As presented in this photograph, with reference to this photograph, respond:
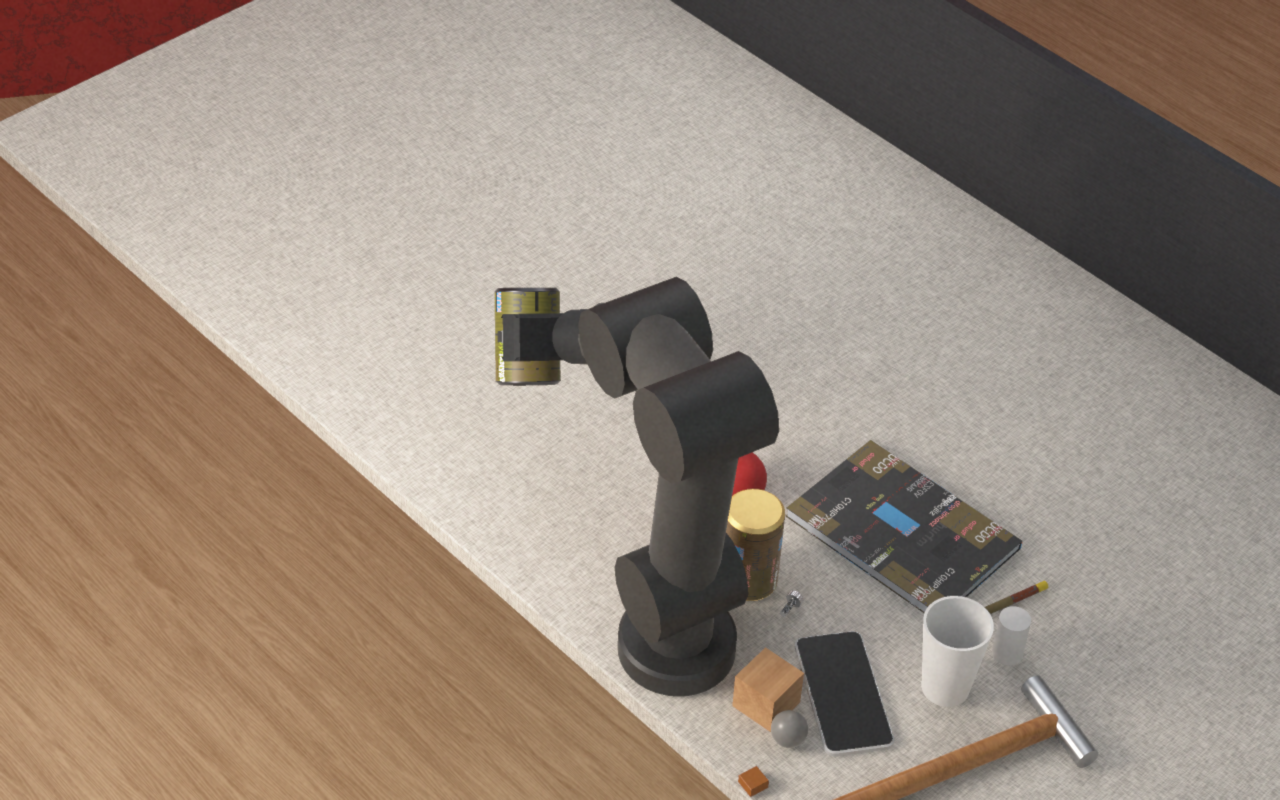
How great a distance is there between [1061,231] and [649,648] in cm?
88.3

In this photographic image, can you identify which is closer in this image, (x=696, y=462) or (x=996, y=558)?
(x=696, y=462)

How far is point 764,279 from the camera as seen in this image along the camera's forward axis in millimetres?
2973

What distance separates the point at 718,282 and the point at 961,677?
72.0 cm

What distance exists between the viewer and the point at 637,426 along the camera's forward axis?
2.268m

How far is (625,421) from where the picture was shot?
109.75 inches

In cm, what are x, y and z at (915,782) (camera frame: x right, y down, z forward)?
(28.7, 39.8, 240.3)

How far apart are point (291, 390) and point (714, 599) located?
669mm

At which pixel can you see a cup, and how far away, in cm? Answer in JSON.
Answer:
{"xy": [953, 648], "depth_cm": 241.5}

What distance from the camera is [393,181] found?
3.088m

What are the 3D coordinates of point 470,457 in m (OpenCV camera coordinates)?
(-0.201, 0.068, 2.739)

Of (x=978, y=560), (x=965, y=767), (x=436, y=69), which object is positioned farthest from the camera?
(x=436, y=69)

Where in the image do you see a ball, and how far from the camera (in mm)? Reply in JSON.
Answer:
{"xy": [789, 729], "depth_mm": 2429}

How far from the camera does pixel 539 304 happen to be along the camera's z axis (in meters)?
2.581

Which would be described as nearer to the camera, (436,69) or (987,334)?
(987,334)

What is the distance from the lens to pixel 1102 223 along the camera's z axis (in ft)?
9.639

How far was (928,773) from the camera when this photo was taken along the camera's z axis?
240.9 centimetres

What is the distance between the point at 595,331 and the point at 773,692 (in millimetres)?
426

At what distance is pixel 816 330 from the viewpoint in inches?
114.54
